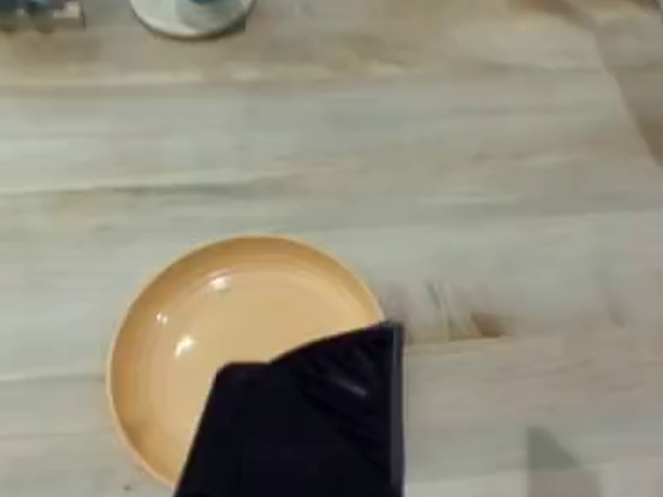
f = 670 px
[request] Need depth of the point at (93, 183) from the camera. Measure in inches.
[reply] 20.3
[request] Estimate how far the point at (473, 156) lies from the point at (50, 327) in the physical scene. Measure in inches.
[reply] 12.9
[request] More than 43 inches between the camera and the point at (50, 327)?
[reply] No
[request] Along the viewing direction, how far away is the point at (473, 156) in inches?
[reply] 20.5
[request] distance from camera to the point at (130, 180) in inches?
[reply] 20.4
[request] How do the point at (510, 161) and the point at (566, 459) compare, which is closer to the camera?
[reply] point at (566, 459)
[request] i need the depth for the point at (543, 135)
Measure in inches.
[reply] 20.8
